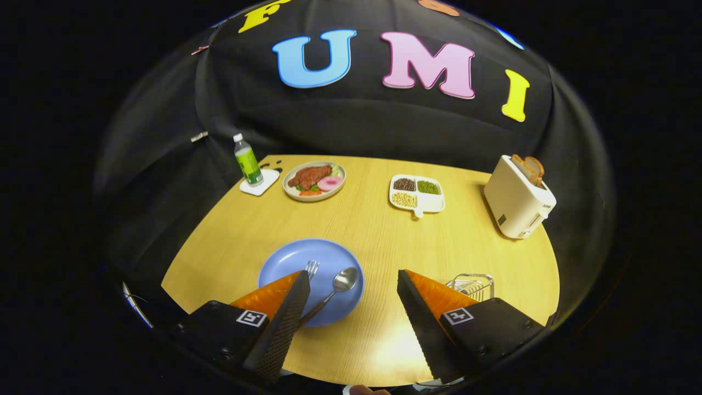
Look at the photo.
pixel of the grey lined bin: not in frame
can see the white coaster: yes
point-to-point distance the wooden table @ (373,241)–point (215,184): 1011 millimetres
